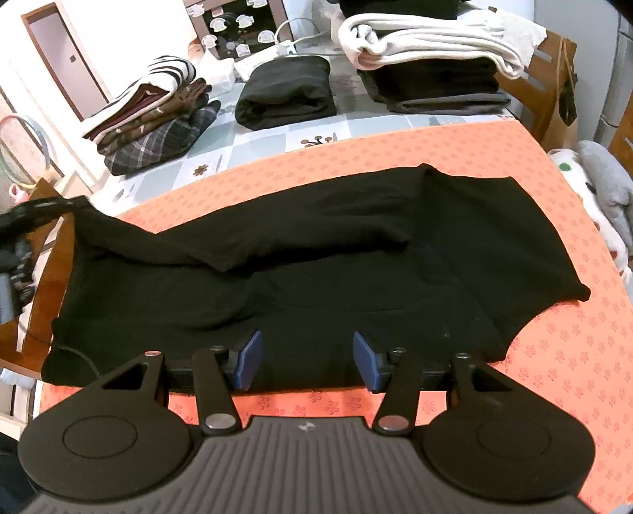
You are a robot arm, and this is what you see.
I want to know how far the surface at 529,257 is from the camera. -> 235 mm
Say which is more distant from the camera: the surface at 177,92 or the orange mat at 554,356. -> the surface at 177,92
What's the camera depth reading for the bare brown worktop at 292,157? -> not in view
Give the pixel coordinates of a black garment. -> 317,277
